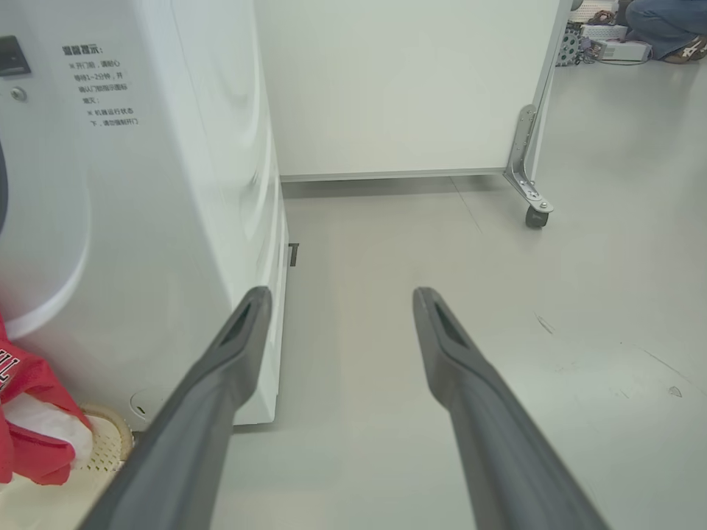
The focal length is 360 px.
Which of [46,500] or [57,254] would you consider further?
[46,500]

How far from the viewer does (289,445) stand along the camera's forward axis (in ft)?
1.543

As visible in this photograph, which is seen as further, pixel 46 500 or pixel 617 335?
pixel 617 335

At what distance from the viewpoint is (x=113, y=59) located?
7.74 inches

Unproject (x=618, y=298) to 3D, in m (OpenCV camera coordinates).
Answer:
(0.507, 0.065, 0.714)

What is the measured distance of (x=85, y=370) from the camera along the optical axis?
35.1cm

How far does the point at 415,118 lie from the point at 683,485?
2.594 ft

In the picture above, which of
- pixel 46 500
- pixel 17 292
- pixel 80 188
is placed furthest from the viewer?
pixel 46 500

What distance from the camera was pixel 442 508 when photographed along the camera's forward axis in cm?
41.6

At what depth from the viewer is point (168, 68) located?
216mm

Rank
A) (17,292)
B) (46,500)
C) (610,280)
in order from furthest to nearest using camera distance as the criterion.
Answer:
(610,280)
(46,500)
(17,292)

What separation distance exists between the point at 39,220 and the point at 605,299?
0.863 meters

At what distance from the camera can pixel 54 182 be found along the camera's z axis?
0.808 ft

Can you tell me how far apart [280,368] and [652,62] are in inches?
125.70

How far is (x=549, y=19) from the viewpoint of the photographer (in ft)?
2.507

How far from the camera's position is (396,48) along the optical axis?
761 millimetres

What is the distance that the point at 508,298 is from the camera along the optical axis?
71.4 centimetres

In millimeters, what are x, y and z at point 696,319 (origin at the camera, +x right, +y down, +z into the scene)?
(623, 100, 669)

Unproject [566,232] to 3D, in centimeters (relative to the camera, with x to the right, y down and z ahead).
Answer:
(50.3, -7.6, 89.3)

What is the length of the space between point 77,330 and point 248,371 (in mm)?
332

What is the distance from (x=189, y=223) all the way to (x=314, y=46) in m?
0.627

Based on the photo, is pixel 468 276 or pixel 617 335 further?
pixel 468 276

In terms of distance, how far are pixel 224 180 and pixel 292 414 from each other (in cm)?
34.7
